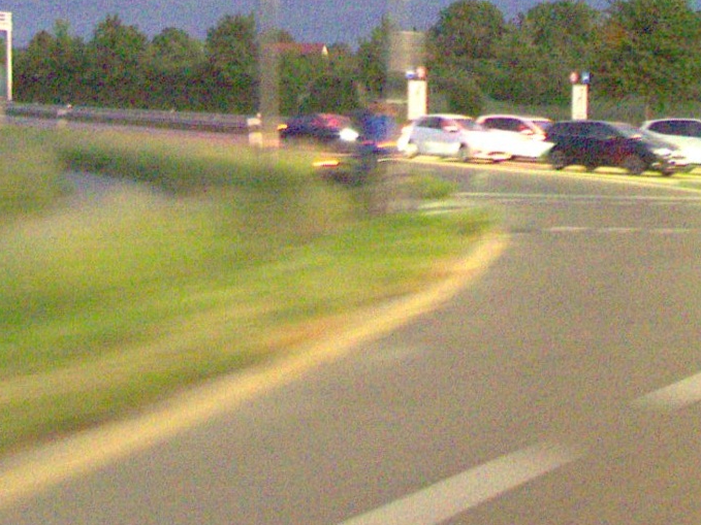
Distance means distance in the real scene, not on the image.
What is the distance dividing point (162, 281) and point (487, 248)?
4154 mm

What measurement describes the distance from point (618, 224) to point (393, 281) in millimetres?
7599

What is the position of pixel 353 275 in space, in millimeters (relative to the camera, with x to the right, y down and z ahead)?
(13, 97, 8272)

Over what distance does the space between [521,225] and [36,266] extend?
883 centimetres

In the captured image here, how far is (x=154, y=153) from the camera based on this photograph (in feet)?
87.6

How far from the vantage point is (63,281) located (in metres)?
7.75

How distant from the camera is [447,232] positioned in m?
11.8

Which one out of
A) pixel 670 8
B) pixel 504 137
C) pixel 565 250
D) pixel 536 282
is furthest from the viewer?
pixel 670 8

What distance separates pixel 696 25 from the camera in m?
61.8

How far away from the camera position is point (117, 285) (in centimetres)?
794

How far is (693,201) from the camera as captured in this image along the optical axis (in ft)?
62.0

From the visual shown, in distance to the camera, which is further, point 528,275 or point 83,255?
point 528,275

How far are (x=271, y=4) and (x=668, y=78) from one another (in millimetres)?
45376

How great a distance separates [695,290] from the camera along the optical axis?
9.44 meters

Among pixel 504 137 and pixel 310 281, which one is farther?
pixel 504 137

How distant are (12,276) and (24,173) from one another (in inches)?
493

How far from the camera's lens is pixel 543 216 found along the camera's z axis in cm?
1593

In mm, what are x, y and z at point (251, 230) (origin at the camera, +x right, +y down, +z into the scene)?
(-1111, -338, 11428)

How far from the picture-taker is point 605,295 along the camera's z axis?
29.9 ft

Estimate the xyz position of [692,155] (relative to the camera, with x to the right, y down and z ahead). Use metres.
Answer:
(10.00, -3.12, 31.67)

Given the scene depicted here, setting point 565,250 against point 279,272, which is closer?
point 279,272

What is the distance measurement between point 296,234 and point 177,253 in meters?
2.33

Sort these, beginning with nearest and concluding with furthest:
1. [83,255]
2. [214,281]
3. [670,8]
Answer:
[83,255] < [214,281] < [670,8]
